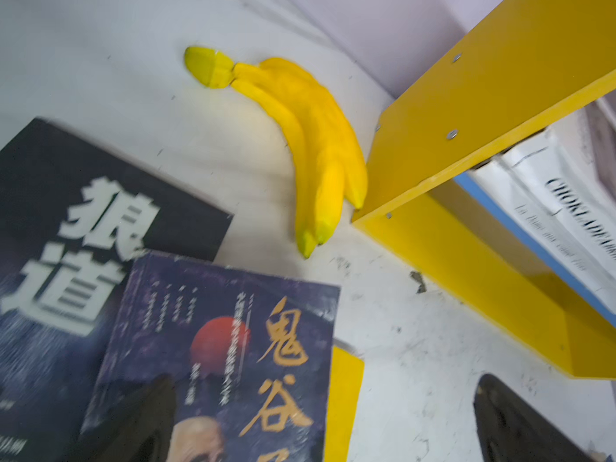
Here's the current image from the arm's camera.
The photo places the point at (247, 382) at a depth of 215 mm.
In camera coordinates, the point at (335, 276) has a depth of 318 mm.
The photo places the point at (570, 431) at a depth of 452 mm.
The point at (267, 206) sits 304 mm from the camera.
The distance between the camera and the point at (551, 125) comes out to 185 mm.
The distance from the point at (570, 431) to the point at (551, 125) is 521 mm.
How much farther the point at (524, 372) is than the point at (314, 205) from the camera: 182 mm.
